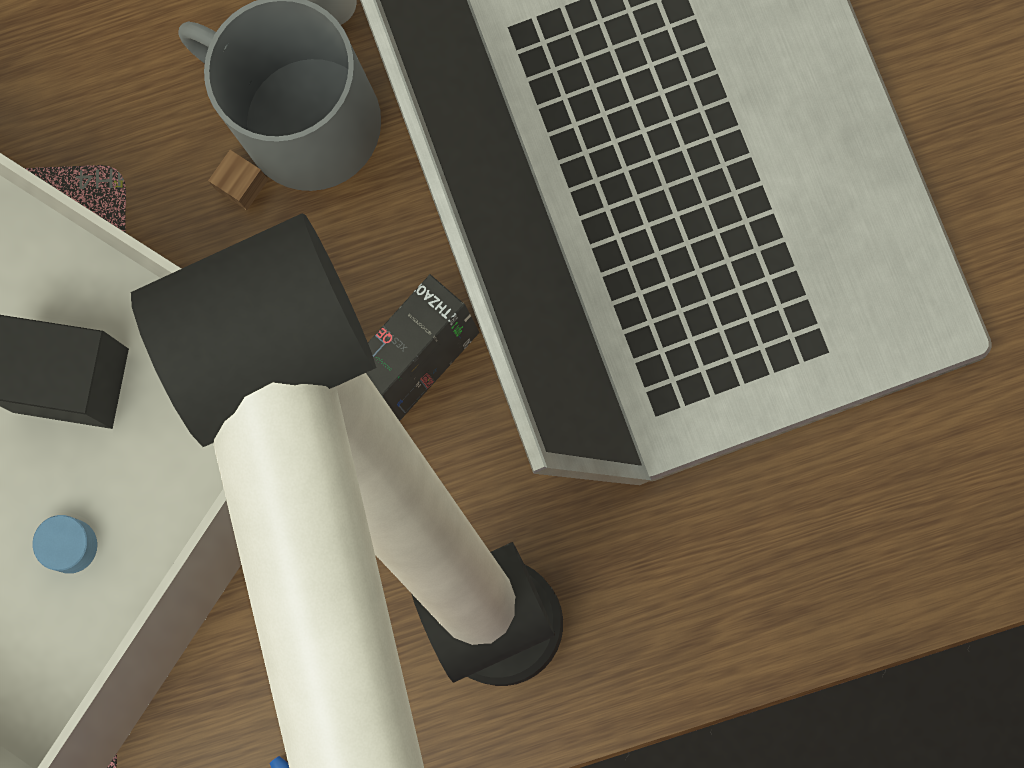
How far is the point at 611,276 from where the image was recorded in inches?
49.63

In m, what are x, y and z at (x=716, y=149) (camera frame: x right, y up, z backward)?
(0.125, 0.144, -1.270)

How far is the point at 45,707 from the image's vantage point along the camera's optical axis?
125.4cm

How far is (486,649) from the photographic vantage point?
110.5 cm

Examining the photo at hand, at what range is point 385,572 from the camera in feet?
4.116

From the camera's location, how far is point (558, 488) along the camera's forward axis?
125.4cm

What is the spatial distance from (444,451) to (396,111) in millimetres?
219

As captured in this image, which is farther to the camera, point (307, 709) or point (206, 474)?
point (206, 474)

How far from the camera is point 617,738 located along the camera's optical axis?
1.226 m

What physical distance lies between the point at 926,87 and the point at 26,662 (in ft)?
2.146

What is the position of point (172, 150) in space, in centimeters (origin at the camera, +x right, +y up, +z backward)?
(-21.5, 14.8, -131.2)

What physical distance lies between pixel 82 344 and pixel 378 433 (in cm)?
51.2

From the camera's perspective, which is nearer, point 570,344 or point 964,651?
point 570,344

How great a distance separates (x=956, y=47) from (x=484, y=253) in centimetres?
37.0

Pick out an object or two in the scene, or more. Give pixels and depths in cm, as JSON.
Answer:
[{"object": "laptop", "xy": [676, 219], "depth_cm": 126.4}, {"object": "mug", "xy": [290, 91], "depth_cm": 130.8}]

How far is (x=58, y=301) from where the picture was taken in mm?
1297

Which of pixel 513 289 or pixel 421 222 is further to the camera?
pixel 421 222

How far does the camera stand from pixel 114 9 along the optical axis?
1331 mm
